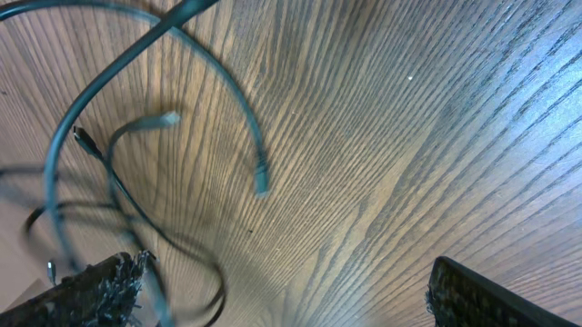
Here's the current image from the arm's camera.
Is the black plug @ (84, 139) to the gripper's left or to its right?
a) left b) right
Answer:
a) left
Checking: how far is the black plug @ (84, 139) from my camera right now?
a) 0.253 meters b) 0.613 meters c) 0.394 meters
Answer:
a) 0.253 meters
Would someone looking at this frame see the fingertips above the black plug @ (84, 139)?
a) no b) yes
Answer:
a) no
